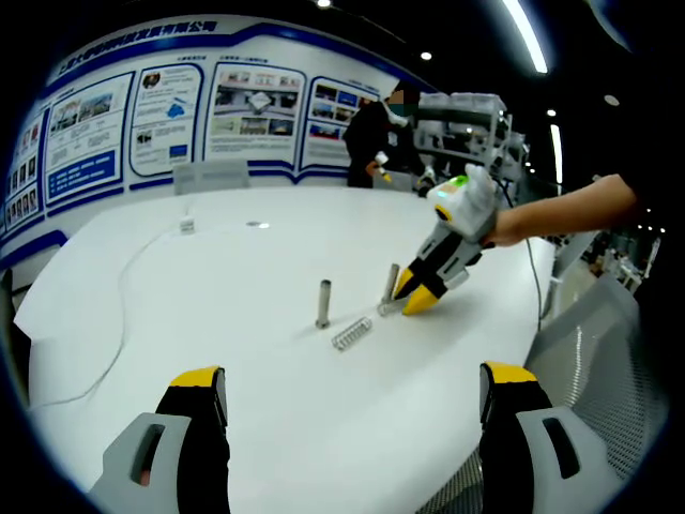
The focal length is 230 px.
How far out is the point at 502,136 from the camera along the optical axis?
2.10m

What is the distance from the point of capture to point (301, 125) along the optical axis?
202.9 cm

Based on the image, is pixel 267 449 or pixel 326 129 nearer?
pixel 267 449

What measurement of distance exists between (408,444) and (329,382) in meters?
0.09

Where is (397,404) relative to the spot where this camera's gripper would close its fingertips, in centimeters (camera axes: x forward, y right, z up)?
(5.6, 3.9, -6.9)

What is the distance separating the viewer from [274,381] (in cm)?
17.7

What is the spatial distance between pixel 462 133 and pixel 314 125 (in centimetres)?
258.6

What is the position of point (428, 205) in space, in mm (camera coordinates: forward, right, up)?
(1242, 462, 334)

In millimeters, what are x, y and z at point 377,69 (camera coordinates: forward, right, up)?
(2104, 352, 2468)

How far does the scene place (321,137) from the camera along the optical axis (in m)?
2.23

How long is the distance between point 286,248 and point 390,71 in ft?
10.37

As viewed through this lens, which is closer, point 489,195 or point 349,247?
point 489,195

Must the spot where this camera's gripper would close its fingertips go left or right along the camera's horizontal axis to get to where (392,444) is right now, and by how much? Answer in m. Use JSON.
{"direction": "right", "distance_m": 0.030}

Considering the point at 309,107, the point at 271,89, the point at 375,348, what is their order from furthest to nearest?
the point at 309,107 > the point at 271,89 > the point at 375,348

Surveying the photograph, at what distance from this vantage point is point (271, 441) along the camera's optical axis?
0.12 meters

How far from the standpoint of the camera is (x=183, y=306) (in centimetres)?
23.2

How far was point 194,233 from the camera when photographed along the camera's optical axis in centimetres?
43.4

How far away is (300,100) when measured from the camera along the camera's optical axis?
1867 millimetres

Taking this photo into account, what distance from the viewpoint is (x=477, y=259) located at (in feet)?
0.83

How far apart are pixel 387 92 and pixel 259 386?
3275 millimetres

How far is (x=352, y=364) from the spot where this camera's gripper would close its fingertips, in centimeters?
10.4

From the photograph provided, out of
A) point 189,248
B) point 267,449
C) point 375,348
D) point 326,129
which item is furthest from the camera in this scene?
point 326,129

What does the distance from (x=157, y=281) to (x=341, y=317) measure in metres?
0.30

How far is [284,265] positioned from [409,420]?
30.0cm

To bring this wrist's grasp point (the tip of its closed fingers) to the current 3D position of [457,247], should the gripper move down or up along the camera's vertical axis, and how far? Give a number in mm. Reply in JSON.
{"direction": "up", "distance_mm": 78}

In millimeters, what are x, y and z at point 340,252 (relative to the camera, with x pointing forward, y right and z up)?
(452, -18, 20)
